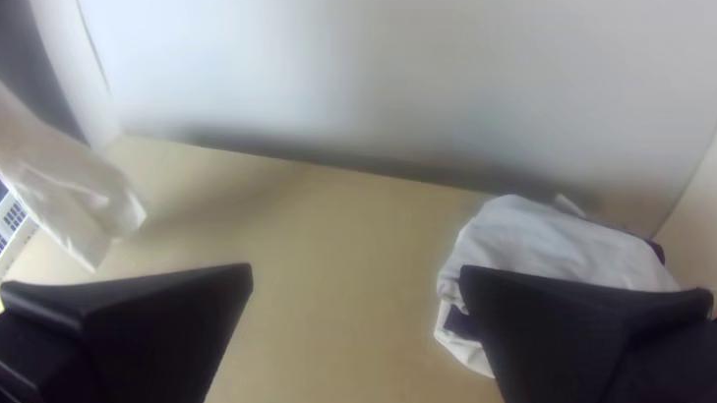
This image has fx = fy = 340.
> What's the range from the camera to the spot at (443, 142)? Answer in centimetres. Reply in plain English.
The distance from the camera to the spot at (443, 142) is 71.0 centimetres.
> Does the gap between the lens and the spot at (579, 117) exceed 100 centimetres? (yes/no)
No.
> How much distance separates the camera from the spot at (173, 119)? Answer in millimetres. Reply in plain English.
In camera coordinates, the spot at (173, 119) has a depth of 967 millimetres.
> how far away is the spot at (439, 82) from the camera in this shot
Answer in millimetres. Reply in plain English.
Relative to the camera, the spot at (439, 82) sits at a depth of 609 millimetres.
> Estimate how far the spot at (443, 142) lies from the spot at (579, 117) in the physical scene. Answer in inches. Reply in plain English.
The spot at (579, 117) and the spot at (443, 142) sit about 11.9 inches from each other.
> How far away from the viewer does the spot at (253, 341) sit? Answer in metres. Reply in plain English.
From the lens, the spot at (253, 341) is about 0.383 metres away.
